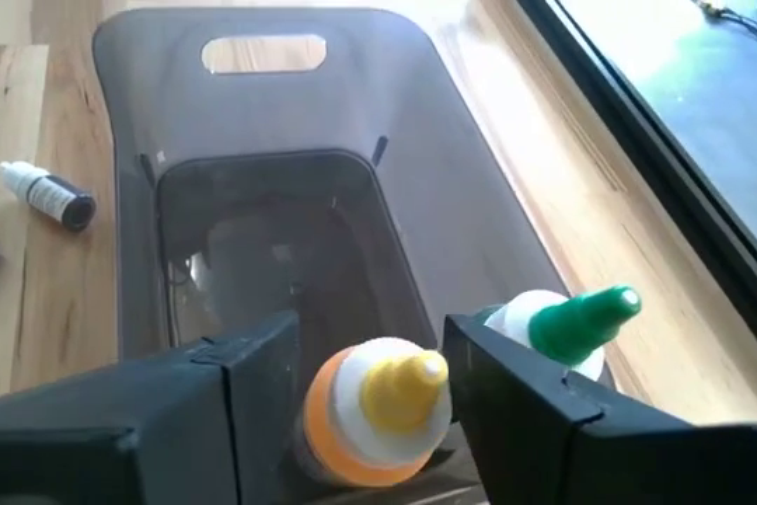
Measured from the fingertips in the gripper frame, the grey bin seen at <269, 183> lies 45 millimeters to the left, 5 millimeters up and 147 millimeters forward.
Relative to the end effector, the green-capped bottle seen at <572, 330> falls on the right.
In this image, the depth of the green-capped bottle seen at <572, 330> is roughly 101 millimeters.
